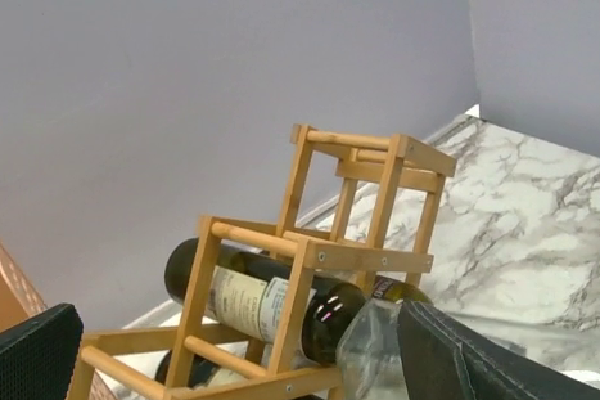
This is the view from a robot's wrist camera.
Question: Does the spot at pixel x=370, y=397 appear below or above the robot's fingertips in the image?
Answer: below

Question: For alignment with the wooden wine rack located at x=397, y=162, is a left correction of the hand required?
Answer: no

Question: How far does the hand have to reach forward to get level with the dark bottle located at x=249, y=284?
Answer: 203 millimeters

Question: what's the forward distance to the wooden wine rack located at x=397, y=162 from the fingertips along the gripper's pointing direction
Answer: 291 millimeters

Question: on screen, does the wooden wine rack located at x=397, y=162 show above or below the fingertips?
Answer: above

